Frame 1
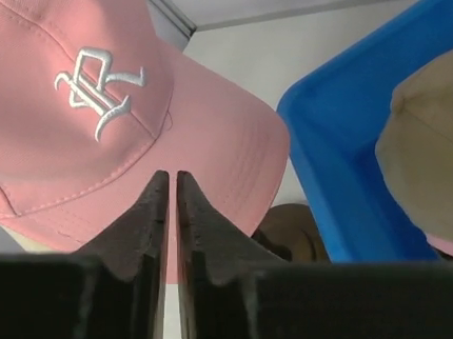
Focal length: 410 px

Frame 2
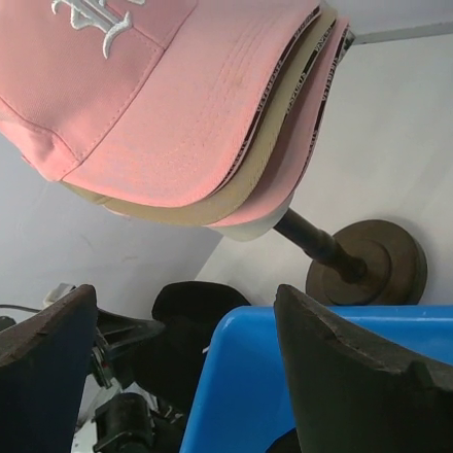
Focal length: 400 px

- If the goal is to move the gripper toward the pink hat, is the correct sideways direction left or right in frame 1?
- Left.
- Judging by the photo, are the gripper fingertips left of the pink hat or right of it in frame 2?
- Right.
